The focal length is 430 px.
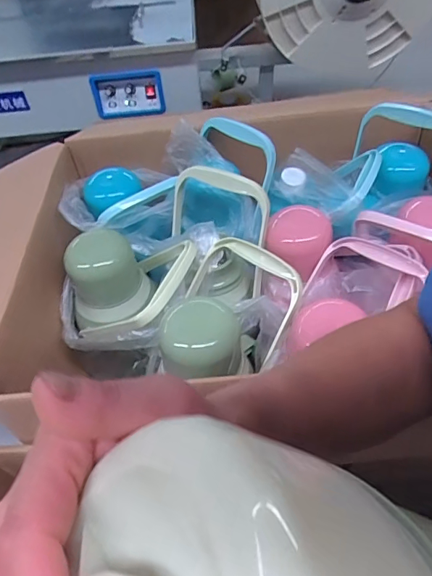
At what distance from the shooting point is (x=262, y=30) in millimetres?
1327

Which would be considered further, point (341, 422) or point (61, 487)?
point (341, 422)

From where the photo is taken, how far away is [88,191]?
0.756m

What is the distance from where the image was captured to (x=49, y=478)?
0.134 m

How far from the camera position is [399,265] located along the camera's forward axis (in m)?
0.585

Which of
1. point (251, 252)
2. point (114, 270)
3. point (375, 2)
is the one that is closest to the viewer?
point (251, 252)

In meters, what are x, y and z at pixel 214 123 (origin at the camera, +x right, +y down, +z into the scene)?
(-0.002, -0.283, 0.749)

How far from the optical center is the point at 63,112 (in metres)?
1.110

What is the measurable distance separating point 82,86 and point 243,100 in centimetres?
91.1

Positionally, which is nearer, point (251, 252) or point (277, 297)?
point (251, 252)

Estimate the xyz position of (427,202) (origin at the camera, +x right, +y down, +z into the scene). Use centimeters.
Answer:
(31.8, -12.9, 65.6)

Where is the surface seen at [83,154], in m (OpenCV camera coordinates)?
(-0.246, -0.248, 0.807)

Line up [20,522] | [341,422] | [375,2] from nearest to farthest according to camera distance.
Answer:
[20,522] → [341,422] → [375,2]

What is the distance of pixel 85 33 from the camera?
1184 millimetres

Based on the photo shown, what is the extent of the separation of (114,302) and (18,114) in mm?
751

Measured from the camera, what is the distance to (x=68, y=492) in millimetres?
136

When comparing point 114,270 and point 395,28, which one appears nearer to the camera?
point 114,270

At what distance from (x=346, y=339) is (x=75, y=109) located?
3.444ft

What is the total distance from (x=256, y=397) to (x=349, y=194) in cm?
51.3

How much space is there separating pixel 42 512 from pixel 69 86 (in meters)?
1.112

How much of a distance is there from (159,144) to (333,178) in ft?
1.095

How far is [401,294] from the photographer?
609 mm

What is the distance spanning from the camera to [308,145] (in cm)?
84.6
